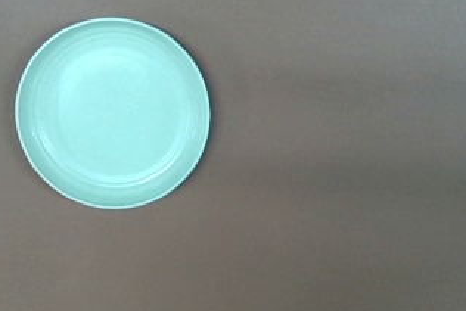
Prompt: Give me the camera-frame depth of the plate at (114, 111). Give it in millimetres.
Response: Approx. 602 mm

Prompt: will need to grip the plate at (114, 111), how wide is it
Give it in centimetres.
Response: Approx. 19.9 cm

